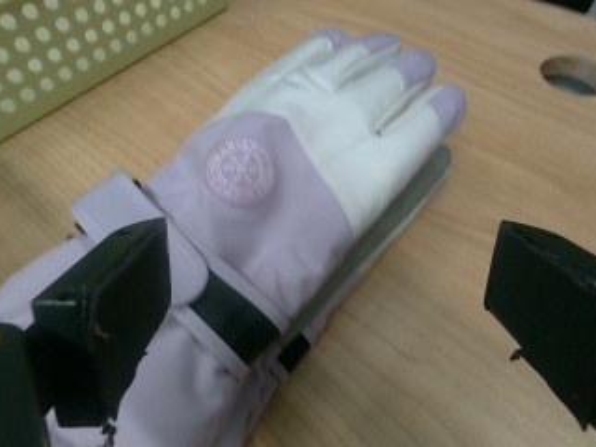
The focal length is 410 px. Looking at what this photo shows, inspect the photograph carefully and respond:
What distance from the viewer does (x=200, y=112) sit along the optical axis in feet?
0.97

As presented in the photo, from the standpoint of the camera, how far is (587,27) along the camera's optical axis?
344mm

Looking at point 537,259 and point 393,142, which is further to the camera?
point 393,142

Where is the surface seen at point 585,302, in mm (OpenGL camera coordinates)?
(48, -13, -68)

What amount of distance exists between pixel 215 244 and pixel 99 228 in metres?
0.04

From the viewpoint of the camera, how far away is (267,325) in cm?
13.8

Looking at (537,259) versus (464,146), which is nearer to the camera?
(537,259)

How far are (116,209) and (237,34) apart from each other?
9.95 inches

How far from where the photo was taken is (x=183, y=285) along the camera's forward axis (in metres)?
0.14

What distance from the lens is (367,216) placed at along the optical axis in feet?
0.56

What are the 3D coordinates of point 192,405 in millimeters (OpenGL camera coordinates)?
(-35, -60, -133)

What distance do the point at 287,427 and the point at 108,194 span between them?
0.12 metres

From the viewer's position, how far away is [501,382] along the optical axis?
18.6 cm

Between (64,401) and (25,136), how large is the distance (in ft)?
0.94

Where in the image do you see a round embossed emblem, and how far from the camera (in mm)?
(239, 170), 160 mm

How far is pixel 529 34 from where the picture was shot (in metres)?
0.34

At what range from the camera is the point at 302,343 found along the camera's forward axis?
18.0 cm
